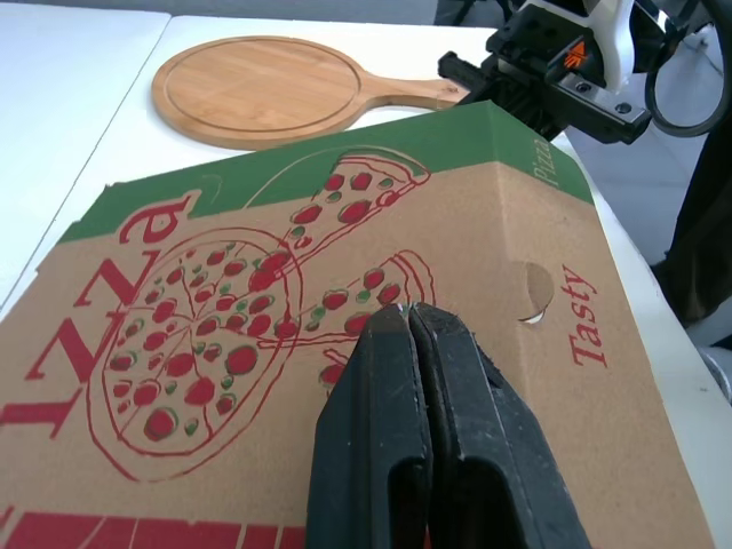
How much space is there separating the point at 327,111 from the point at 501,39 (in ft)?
0.715

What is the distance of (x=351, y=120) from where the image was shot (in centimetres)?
40.7

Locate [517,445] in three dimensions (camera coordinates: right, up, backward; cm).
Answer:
(2.1, -2.3, -6.1)

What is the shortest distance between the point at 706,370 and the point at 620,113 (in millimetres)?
165

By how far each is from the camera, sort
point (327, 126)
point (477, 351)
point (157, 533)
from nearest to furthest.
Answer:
point (477, 351), point (157, 533), point (327, 126)

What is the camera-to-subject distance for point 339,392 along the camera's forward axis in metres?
0.071

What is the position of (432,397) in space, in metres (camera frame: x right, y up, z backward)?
(0.010, -0.018, -0.067)

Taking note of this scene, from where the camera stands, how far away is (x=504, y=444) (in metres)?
0.060

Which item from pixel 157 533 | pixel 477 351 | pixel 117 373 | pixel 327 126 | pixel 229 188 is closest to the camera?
pixel 477 351

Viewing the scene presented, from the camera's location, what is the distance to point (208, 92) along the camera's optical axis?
41.7 centimetres

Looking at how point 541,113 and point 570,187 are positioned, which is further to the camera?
point 541,113

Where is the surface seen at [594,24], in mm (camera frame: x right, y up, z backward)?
(101, 111, -198)

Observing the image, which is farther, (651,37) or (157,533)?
(651,37)

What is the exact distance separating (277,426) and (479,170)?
106 millimetres

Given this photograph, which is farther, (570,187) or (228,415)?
(570,187)

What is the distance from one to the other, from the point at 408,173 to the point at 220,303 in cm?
8.2

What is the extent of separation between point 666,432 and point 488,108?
13.1 cm

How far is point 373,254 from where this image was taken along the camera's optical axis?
0.476 ft

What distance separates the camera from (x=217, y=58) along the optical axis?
463mm

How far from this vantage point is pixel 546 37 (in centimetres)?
20.6

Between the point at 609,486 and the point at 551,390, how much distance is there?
0.021 m

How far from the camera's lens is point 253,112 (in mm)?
398

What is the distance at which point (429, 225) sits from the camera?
0.146 metres
